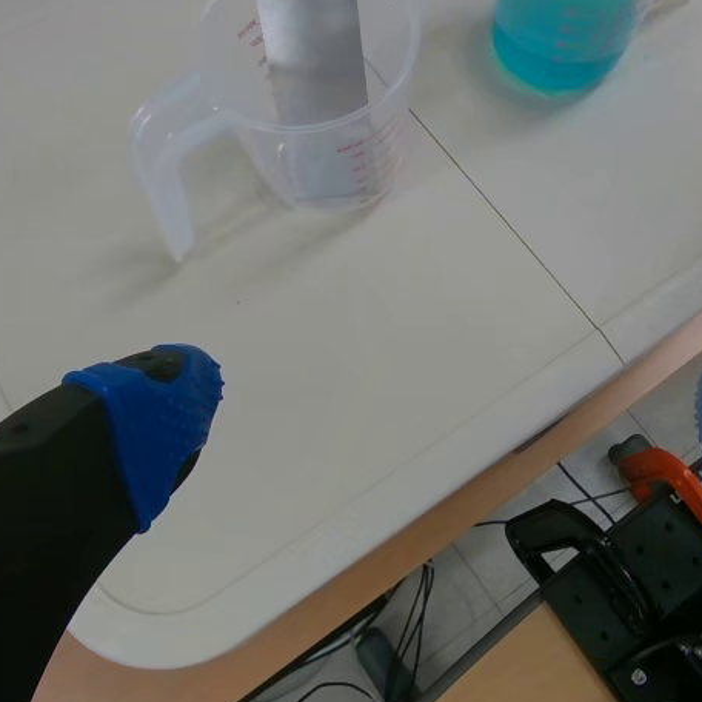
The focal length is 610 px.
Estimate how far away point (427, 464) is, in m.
0.269
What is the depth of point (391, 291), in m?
0.295
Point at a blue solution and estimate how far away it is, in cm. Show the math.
Location: (559, 34)
Opposite edges: (493, 34), (633, 34)
Size in pixels = 633 - 493 = 140 px
Actual size ~ 7.4 cm
Depth = focal length * actual size / size in pixels = 610 * 7.4 / 140 = 32.2 cm
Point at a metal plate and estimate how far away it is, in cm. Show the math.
Location: (304, 34)
Opposite edges: (265, 50), (361, 38)
Size in pixels = sqrt((361 - 265)**2 + (50 - 38)**2) = 97 px
Actual size ~ 4.3 cm
Depth = focal length * actual size / size in pixels = 610 * 4.3 / 97 = 27.0 cm
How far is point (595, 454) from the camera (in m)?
1.203
